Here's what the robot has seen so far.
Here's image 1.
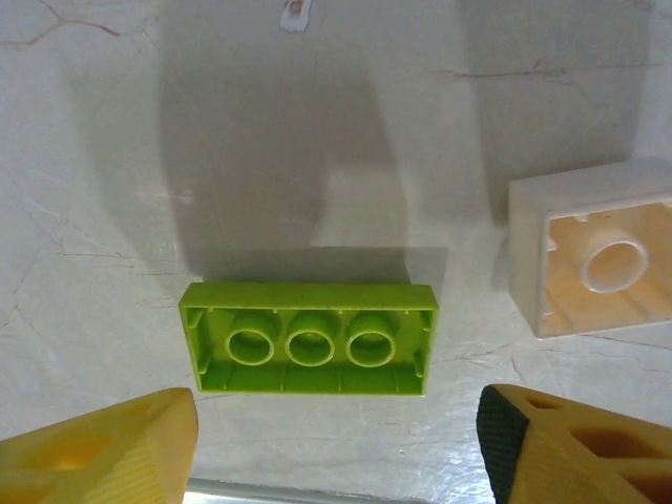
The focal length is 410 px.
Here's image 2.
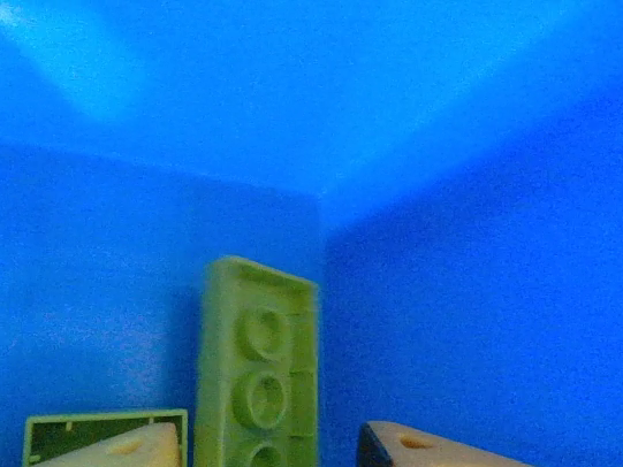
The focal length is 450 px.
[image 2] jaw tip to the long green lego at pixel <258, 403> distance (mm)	12
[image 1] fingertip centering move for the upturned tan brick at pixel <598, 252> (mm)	53 to the right and 36 up
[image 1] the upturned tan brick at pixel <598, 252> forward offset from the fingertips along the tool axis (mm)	8
